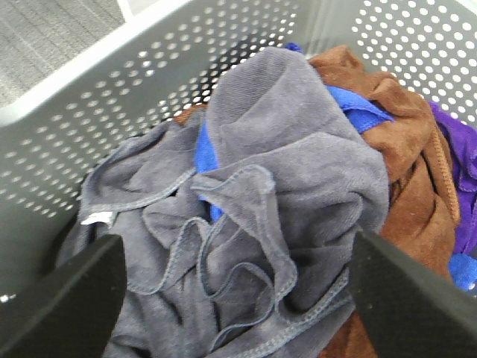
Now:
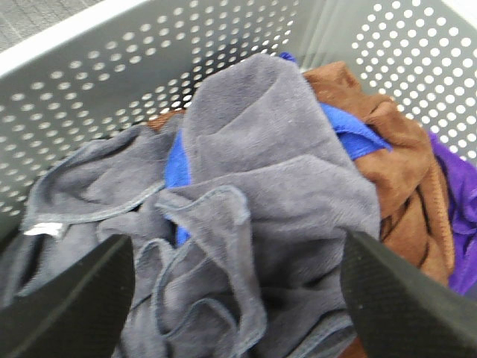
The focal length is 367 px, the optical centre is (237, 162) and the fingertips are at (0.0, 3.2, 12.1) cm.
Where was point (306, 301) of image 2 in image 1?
[329, 255]
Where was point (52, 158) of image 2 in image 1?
[97, 156]
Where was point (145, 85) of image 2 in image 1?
[171, 85]
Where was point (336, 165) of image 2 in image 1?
[345, 138]
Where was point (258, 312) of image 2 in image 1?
[289, 267]
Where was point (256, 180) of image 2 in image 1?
[276, 158]
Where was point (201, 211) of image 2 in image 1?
[232, 189]
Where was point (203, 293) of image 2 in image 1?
[240, 259]
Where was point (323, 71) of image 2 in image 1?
[327, 55]
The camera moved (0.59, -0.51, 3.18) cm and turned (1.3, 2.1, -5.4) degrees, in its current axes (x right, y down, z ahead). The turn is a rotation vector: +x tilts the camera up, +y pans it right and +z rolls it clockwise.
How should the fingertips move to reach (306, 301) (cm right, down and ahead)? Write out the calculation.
Same point in image 1: (329, 255)
Lens distortion: small
Corrected for the turn = (329, 255) rotated by (-1.3, -2.1, 5.4) degrees = (306, 271)
Disparity in y = 271 - 301 = -30 px
Pixels from centre = 271 - 162 = 109 px
Depth = (focal length * move down - pixels from centre * move ahead) / disparity = (367 * (-0.51) - 109 * 3.18) / (-30) = (-187.17 - 346.62) / (-30) = -533.79 / (-30) = 17.8 cm
Right of the camera = (x - centre x) * depth / focal length = (306 - 237) * 17.8 / 367 = 3.3 cm
Down from the camera = (y - centre y) * depth / focal length = (301 - 162) * 17.8 / 367 = 6.7 cm
Offset = (right, down, depth) - fingertips = (3.3, 6.7, 17.8) - (0.0, 3.2, 12.1) = (3.3, 3.5, 5.7) cm
Between the fingers? no
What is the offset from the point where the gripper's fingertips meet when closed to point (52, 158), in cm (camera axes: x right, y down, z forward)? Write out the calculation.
Same point in image 1: (97, 156)
Lens distortion: small
Corrected for the turn = (97, 156) rotated by (-1.3, -2.1, 5.4) degrees = (82, 150)
Disparity in x = 82 - 52 = 30 px
Pixels from centre = 82 - 237 = -155 px
Depth = (focal length * move right - pixels from centre * move ahead) / disparity = (367 * 0.59 - (-155) * 3.18) / 30 = (216.53 - (-492.9)) / 30 = 709.43 / 30 = 23.6 cm
Right of the camera ~ -11.8 cm
Down from the camera ~ -0.3 cm
Offset = (right, down, depth) - fingertips = (-11.8, -0.3, 23.6) - (0.0, 3.2, 12.1) = (-11.8, -3.5, 11.5) cm
Between the fingers? no
